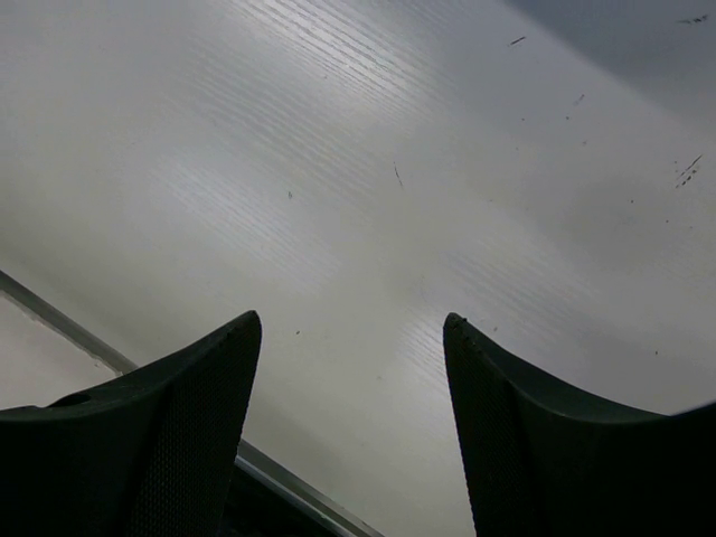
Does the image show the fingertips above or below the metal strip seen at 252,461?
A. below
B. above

B. above

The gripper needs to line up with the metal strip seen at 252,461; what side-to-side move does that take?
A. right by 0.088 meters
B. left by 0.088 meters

B. left by 0.088 meters

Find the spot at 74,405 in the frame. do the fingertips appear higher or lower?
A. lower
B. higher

B. higher

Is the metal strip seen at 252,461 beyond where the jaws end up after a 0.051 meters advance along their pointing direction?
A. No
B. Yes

A. No

